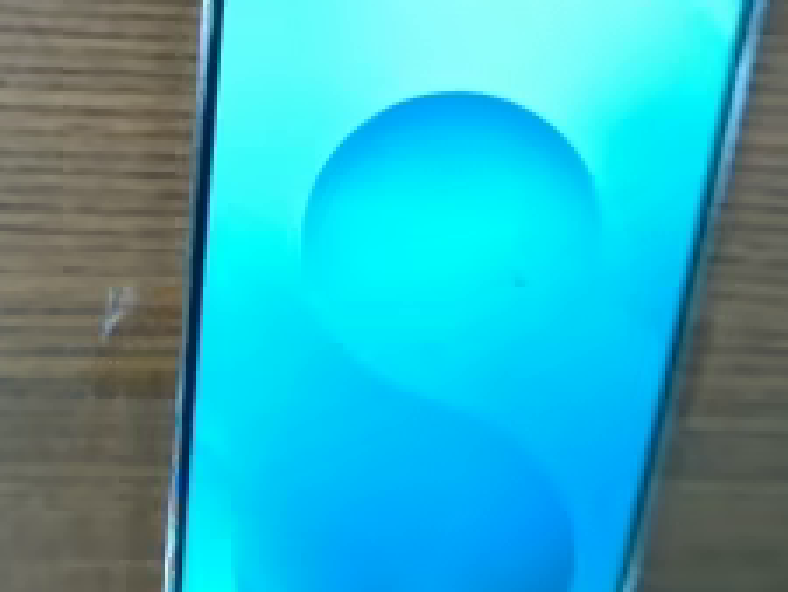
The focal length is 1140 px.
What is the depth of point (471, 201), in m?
0.15
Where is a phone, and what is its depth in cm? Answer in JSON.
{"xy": [481, 40], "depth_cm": 14.6}
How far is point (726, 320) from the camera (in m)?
0.17
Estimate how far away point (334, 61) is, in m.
0.15
